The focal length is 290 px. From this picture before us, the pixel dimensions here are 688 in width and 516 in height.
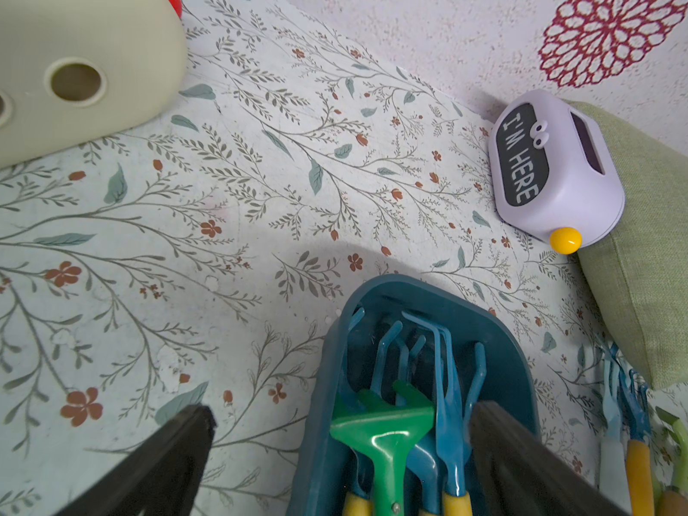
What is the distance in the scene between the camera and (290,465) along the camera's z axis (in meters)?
0.188

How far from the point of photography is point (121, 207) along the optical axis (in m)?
0.205

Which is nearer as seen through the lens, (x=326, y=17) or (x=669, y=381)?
(x=669, y=381)

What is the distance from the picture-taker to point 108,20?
6.31 inches

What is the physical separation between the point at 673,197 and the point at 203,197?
0.544 meters

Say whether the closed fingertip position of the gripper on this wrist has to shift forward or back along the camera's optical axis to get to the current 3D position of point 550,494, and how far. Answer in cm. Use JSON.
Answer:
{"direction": "back", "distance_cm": 3.6}

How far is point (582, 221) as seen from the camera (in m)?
0.329

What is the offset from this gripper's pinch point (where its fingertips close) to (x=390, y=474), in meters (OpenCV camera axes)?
(0.024, 0.063, 0.065)

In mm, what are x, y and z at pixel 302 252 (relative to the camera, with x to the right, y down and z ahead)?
(-36, -5, 249)

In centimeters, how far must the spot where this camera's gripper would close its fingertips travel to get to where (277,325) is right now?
13.2

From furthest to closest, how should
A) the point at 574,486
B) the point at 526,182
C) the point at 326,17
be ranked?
the point at 326,17
the point at 526,182
the point at 574,486

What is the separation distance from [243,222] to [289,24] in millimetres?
275

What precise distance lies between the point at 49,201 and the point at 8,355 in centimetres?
9.0

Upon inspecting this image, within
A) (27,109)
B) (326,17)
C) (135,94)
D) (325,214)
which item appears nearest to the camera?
(27,109)

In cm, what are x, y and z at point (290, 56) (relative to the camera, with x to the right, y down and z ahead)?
(-6.2, -22.0, 33.6)

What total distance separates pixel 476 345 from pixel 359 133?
24.5 centimetres

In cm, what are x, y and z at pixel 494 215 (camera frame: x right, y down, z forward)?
(20.3, -5.4, 38.6)

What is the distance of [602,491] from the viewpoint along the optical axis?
28.1 cm

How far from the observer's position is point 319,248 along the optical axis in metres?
0.256

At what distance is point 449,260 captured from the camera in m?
0.315

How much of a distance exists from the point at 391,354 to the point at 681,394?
0.476 m

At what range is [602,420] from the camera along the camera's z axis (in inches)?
12.55

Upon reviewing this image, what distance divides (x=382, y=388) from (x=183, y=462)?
6.34 inches

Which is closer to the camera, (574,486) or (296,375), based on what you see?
(574,486)

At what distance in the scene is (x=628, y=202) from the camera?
0.365 meters

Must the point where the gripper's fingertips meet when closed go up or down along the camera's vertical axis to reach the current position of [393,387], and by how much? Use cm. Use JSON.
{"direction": "down", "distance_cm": 4.0}

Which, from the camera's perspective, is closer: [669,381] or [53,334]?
[53,334]
